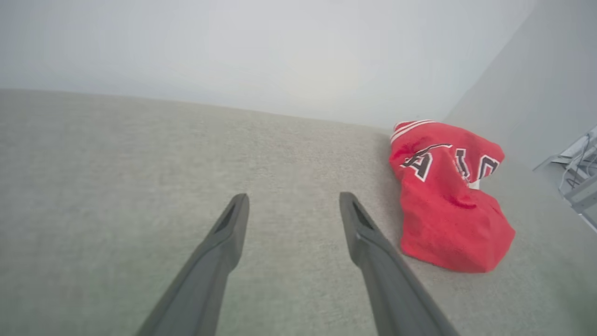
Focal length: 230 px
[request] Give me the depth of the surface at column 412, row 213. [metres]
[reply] The depth is 0.214 metres.
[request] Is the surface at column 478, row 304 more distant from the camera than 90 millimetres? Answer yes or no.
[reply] yes
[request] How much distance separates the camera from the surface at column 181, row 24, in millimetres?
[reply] I'd estimate 360 millimetres.
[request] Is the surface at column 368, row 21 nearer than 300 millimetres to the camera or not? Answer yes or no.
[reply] no
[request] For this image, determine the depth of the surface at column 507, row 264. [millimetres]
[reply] Roughly 246 millimetres.
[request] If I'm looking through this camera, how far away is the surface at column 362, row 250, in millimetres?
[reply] The surface at column 362, row 250 sits about 76 millimetres away.
